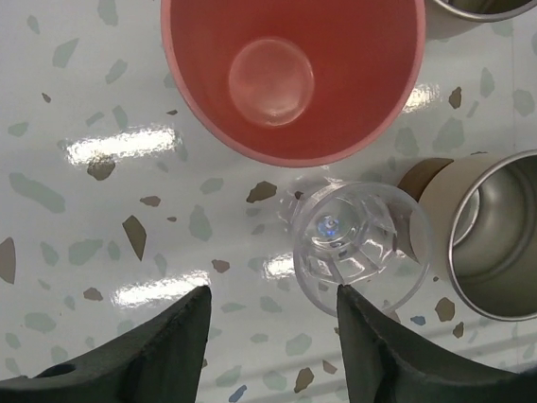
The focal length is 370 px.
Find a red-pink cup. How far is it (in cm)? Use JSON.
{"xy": [296, 82], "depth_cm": 20.7}
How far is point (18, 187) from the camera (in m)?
0.202
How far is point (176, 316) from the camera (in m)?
0.107
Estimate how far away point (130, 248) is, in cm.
21.8
